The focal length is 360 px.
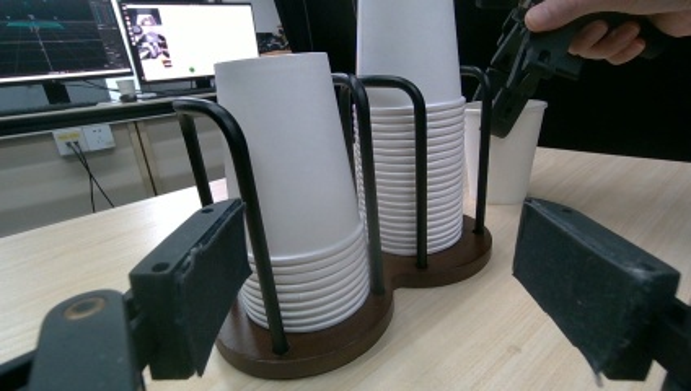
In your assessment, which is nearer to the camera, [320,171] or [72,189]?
[320,171]

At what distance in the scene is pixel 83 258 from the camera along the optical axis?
0.312 meters

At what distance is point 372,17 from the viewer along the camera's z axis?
0.205 meters

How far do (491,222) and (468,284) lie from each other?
0.319 ft

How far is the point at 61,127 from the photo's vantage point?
116.1 cm

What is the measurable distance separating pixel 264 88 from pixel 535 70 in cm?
20.1

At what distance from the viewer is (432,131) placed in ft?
0.695

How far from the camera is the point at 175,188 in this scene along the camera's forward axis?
1.553m

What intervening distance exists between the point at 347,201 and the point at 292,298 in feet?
0.181

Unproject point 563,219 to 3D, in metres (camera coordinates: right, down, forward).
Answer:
(0.048, 0.005, 0.078)

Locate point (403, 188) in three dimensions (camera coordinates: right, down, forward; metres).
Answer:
(0.036, -0.005, 0.225)

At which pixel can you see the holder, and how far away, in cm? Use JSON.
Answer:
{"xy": [326, 342], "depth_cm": 17.2}

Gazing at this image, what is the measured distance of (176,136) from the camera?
151.4cm

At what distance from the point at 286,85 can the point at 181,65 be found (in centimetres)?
182.0

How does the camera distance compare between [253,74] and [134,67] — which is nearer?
[253,74]

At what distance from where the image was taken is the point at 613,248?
6.5cm

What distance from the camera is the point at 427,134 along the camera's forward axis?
21.2cm

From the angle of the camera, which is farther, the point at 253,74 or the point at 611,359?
the point at 253,74
